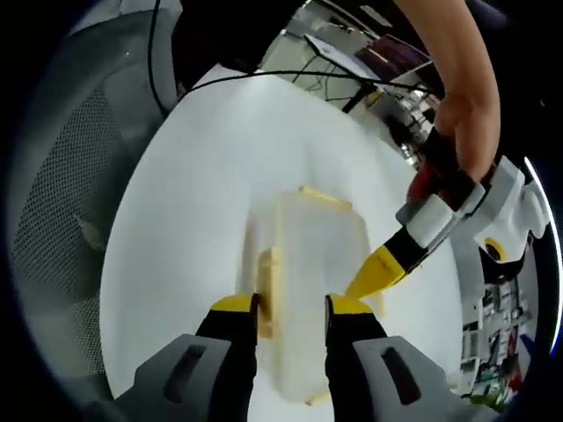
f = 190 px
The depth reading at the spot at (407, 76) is 351.7 cm.
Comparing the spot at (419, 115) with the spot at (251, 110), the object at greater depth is the spot at (419, 115).
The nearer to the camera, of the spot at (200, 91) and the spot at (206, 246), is the spot at (206, 246).
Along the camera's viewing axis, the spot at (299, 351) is 15.8 cm out.
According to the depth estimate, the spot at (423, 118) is 357.7 cm from the camera.
